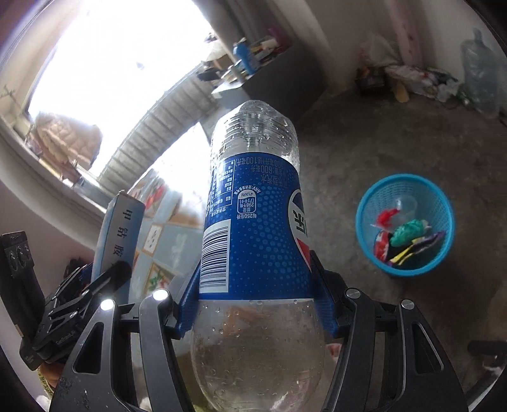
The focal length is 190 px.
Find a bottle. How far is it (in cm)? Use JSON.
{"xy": [257, 351], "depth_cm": 6.3}
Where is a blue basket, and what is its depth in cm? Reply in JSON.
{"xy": [423, 192], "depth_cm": 35.3}
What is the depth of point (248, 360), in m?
0.06
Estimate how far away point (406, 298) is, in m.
0.39
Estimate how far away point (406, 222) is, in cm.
40.9
